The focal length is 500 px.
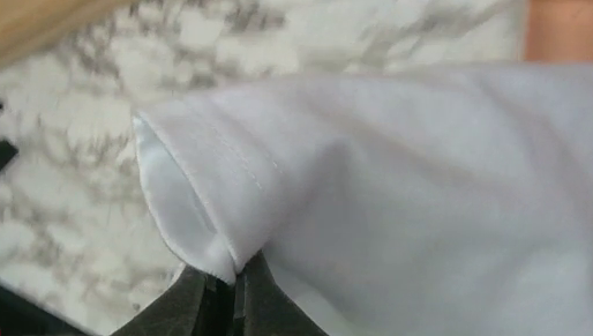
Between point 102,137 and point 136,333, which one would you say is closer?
point 136,333

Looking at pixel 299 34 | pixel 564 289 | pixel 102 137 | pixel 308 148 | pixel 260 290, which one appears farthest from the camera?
pixel 102 137

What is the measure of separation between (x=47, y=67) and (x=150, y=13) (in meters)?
0.16

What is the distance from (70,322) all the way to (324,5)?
0.45m

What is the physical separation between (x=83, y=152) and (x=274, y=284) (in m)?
0.53

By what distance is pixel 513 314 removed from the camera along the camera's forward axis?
204 millimetres

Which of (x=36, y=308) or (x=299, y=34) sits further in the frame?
(x=36, y=308)

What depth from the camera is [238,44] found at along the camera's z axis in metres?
0.50

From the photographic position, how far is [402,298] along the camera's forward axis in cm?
18.4

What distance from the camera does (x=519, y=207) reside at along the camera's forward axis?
19.7 cm

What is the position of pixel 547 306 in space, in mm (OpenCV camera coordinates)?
(100, 56, 207)

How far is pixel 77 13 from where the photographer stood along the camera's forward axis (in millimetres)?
545

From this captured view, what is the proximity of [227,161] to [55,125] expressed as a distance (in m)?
0.53

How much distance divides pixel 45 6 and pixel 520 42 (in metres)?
0.48

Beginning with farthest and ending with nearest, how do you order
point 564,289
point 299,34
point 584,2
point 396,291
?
point 299,34, point 584,2, point 564,289, point 396,291

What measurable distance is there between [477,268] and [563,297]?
43 millimetres

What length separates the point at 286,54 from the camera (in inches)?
18.95

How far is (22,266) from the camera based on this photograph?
1.955 ft

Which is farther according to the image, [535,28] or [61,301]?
[61,301]

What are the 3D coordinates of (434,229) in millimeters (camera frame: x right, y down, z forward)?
(49, 22, 184)

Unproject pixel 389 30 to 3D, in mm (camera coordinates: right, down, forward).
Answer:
(79, -119, 448)

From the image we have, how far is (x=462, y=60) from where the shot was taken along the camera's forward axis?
425mm

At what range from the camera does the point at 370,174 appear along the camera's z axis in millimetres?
171
